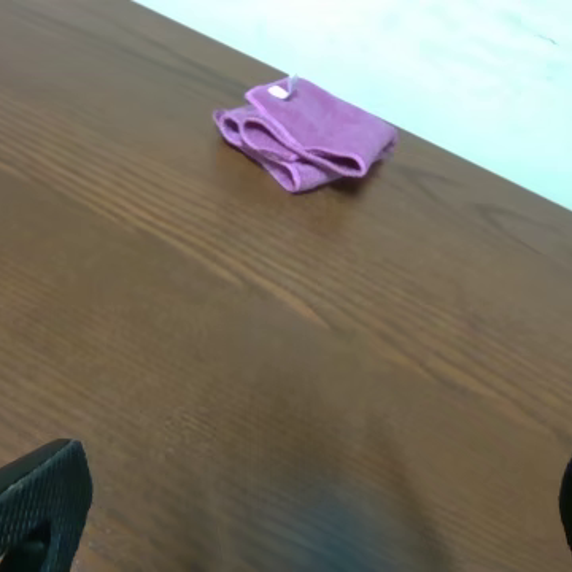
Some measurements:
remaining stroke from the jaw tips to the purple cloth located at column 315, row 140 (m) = 0.37
